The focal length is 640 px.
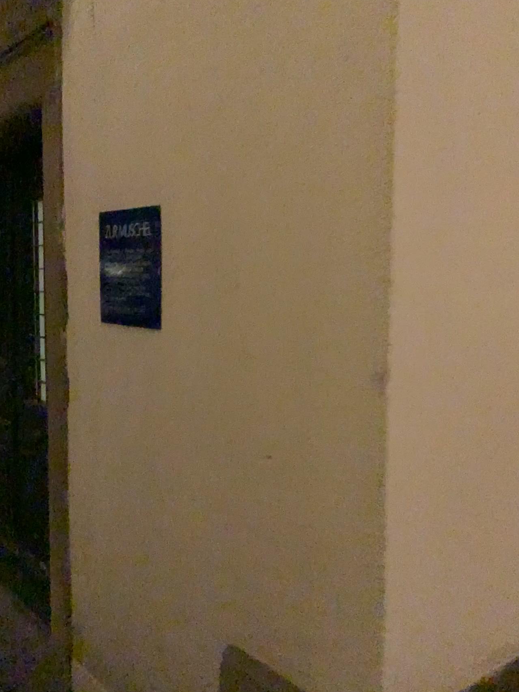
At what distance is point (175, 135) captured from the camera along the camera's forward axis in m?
1.38

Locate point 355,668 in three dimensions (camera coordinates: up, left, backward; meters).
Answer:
(-0.54, -0.16, -1.10)

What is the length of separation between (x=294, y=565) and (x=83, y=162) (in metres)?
1.17

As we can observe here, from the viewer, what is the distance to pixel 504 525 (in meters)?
1.25

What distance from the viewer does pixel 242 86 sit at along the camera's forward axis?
1.20m

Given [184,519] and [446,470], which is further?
[184,519]

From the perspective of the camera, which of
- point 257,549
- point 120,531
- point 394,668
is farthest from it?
point 120,531

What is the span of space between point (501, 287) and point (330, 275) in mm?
334

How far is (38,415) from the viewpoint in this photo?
3.01 meters

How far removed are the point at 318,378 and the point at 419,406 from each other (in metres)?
0.18

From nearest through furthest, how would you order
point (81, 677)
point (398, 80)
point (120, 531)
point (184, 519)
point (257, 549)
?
point (398, 80) → point (257, 549) → point (184, 519) → point (120, 531) → point (81, 677)

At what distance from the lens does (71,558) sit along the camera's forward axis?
1922 millimetres

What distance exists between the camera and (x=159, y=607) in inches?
61.3

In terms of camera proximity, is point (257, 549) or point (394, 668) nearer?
point (394, 668)

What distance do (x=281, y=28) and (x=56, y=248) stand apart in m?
1.04

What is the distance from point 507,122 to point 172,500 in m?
1.05

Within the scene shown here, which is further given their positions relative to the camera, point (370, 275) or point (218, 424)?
point (218, 424)

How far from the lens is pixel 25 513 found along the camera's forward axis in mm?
3114

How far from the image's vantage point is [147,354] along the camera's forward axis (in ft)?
4.98

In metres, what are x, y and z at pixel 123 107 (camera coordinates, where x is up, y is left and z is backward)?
(0.57, 0.33, -1.54)

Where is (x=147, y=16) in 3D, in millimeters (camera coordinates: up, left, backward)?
(742, 251, -1428)

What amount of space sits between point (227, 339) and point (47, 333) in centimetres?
88

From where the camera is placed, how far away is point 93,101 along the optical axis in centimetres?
165
